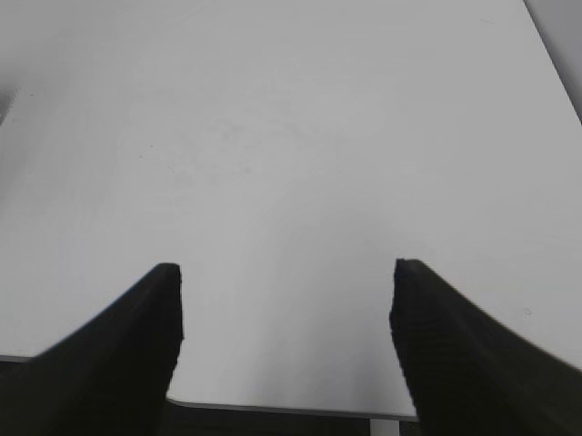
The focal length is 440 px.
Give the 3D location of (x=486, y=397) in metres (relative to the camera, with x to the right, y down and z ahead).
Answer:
(0.030, 0.030, 0.069)

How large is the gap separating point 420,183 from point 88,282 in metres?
0.316

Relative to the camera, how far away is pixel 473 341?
80 millimetres

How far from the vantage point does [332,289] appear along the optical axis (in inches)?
14.70

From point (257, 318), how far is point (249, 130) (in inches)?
8.39

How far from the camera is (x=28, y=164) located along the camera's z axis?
1.470 feet

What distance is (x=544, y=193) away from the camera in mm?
438

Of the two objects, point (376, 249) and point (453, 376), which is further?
point (376, 249)

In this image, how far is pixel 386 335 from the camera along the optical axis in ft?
1.152

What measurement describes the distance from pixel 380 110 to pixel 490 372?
460mm

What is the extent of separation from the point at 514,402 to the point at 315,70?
520 millimetres

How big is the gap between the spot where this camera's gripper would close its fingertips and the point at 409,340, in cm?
3.3

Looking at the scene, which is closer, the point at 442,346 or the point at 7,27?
the point at 442,346

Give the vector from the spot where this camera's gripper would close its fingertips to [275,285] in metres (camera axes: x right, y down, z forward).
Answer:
(-0.014, 0.046, 0.254)

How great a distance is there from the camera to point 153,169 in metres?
0.448

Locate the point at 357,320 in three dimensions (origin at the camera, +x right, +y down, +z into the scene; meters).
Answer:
(0.052, 0.095, 0.358)

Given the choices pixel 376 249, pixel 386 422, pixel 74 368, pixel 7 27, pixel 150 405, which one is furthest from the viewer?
pixel 7 27

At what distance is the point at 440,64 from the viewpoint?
55.8 cm

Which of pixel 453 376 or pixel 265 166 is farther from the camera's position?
pixel 265 166

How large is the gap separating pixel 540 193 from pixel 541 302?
118mm

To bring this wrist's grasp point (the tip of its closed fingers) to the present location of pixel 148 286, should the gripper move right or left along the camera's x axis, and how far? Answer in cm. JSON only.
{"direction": "left", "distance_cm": 3.1}

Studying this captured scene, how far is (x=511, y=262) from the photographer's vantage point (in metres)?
0.392

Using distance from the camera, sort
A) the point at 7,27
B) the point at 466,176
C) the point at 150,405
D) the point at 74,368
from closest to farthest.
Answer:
the point at 74,368
the point at 150,405
the point at 466,176
the point at 7,27

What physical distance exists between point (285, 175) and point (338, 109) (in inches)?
4.52

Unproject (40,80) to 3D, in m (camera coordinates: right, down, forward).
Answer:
(-0.295, -0.141, 0.526)

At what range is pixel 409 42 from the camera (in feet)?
1.915

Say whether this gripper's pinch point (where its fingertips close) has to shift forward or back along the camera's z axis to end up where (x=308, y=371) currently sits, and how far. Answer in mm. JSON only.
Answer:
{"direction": "forward", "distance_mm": 213}
